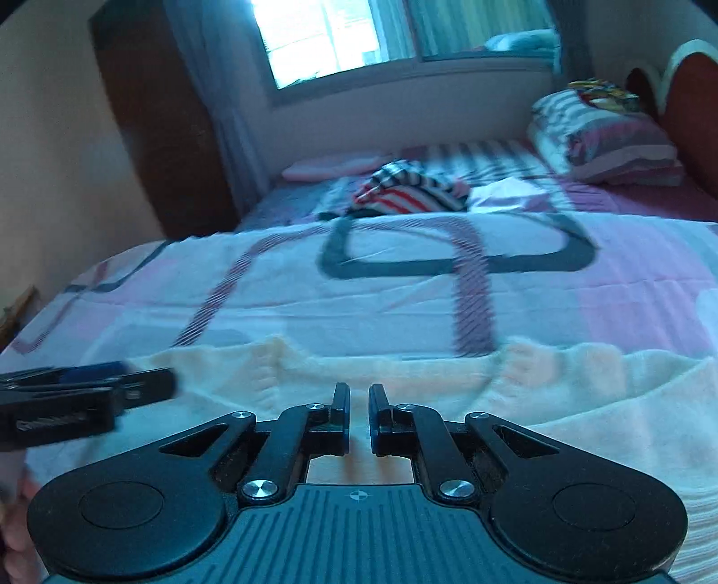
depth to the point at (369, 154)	61.1 in
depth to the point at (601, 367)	5.6 in
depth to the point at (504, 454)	2.5 in
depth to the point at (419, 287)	9.5 in
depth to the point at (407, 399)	6.5 in
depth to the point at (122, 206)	78.4 in
